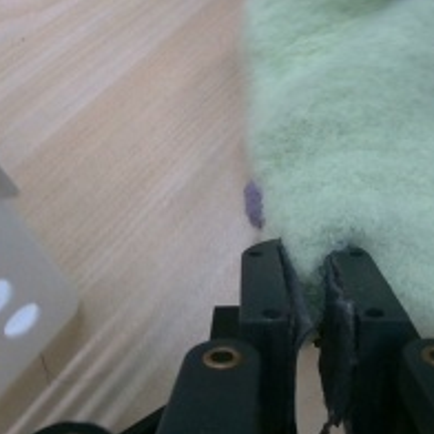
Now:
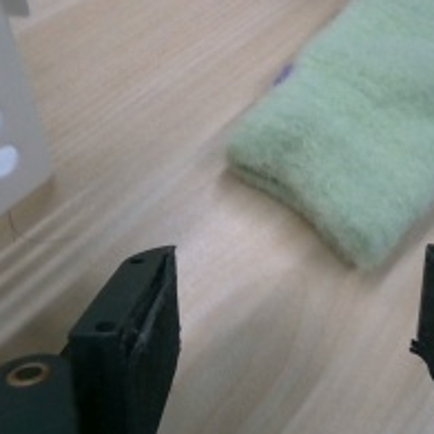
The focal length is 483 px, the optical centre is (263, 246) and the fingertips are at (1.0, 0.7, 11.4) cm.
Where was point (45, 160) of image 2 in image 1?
[70, 293]
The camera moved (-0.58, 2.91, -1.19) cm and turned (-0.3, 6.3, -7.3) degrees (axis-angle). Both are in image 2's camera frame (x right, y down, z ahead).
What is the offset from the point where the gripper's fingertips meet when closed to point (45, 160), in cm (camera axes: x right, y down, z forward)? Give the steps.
Match in image 1: (70, 293)
Lens distortion: small
Without the rotation = (70, 293) rotated by (0.3, -6.3, 7.3) degrees = (1, 263)
Parallax in y = 263 − 160 = 103 px
Pixels from centre = 263 − 246 = 17 px
Depth = (focal length × move down − pixels from centre × move ahead) ÷ parallax = (483 × 2.91 − 17 × (-1.19)) ÷ 103 = (1405.53 − (-20.23)) ÷ 103 = 1425.76 ÷ 103 = 13.8 cm
Right of the camera = (x − centre x) × depth ÷ focal length = (45 − 263) × 13.8 ÷ 483 = -6.2 cm
Down from the camera = (y − centre y) × depth ÷ focal length = (160 − 246) × 13.8 ÷ 483 = -2.5 cm
Offset = (right, down, depth) − fingertips = (-6.2, -2.5, 13.8) − (1.0, 0.7, 11.4) = (-7.2, -3.2, 2.4) cm
Between the fingers? no
